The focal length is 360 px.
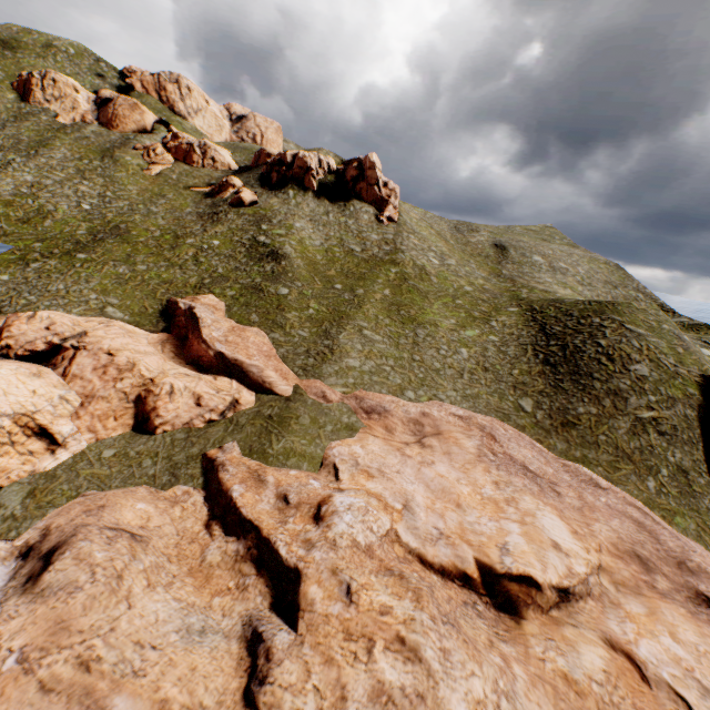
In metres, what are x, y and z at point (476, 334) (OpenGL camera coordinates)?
(12.90, 2.18, -37.69)

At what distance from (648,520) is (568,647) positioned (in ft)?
36.3

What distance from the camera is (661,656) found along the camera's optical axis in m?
15.2

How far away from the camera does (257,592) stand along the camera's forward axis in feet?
48.4

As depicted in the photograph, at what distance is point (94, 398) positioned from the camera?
79.7 feet

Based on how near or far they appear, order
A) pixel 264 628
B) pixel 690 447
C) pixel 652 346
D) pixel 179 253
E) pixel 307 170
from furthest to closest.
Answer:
pixel 307 170 > pixel 179 253 > pixel 652 346 > pixel 690 447 > pixel 264 628

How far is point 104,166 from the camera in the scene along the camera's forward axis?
57.2m

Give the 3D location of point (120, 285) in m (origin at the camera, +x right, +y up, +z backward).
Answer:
(-24.74, 7.31, -37.44)

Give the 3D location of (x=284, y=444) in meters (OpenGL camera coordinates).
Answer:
(-4.64, -5.88, -23.38)

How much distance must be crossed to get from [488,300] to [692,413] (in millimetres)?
22684

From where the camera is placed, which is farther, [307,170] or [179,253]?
[307,170]

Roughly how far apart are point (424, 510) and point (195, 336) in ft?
74.9

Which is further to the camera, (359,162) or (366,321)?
(359,162)

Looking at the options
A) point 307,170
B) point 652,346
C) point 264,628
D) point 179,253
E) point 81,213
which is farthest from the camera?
point 307,170

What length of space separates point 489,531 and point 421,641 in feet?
25.8

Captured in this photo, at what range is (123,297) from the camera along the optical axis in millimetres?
36188

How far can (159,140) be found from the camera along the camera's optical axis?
6944 centimetres

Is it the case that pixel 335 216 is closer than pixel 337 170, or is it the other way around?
pixel 335 216

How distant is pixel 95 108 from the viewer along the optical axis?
224ft

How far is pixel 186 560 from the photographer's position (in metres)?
16.2

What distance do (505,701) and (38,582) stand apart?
55.1 feet

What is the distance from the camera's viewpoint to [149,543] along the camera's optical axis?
16.0 meters

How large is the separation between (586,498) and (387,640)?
16.4 metres
